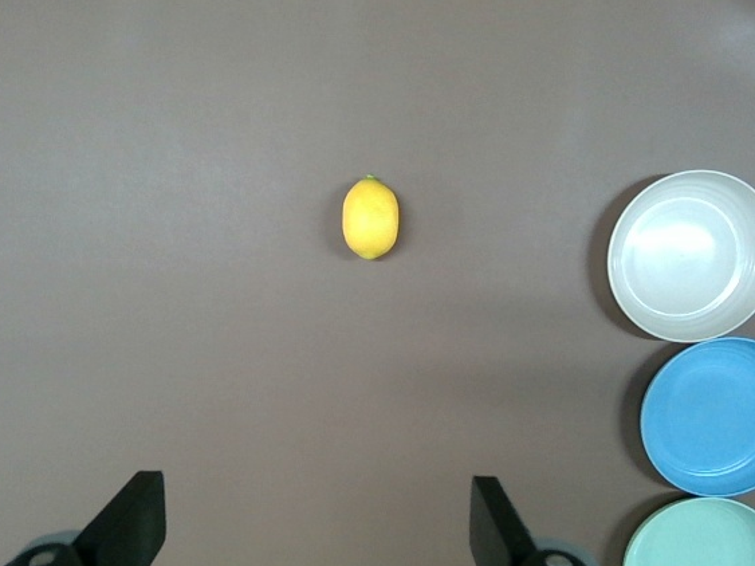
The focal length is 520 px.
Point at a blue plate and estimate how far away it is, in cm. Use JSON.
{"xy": [712, 415], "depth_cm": 63.1}
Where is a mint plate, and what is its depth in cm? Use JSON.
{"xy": [703, 561], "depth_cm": 65.0}
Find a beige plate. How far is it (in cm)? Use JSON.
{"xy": [692, 255], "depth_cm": 60.7}
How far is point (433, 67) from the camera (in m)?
0.587
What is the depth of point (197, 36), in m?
0.582
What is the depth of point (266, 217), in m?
0.608
